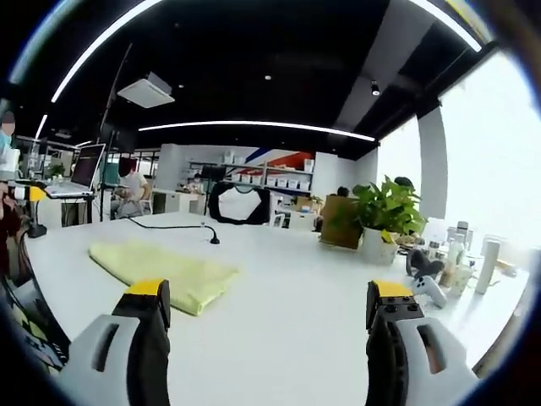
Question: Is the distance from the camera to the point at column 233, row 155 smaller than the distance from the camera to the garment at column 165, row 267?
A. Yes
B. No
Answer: B

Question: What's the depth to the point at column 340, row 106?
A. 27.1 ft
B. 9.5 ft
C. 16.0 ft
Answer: B

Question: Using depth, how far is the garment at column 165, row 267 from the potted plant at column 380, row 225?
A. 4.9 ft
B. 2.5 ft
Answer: B

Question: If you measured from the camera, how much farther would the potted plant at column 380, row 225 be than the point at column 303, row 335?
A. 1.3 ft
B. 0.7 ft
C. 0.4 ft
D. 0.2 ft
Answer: A

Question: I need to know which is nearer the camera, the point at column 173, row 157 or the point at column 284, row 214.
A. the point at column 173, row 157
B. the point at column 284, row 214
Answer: B

